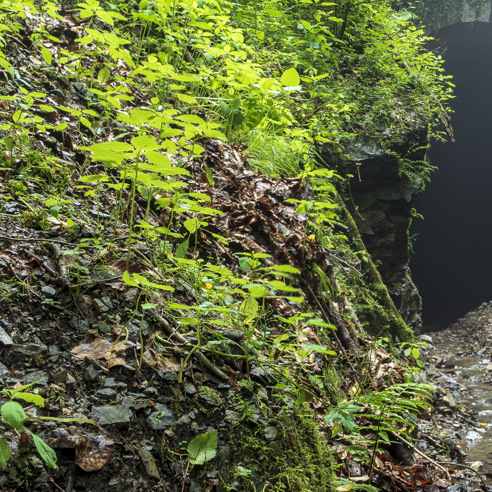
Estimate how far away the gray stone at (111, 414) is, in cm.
158.9
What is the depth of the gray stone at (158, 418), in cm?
167.4
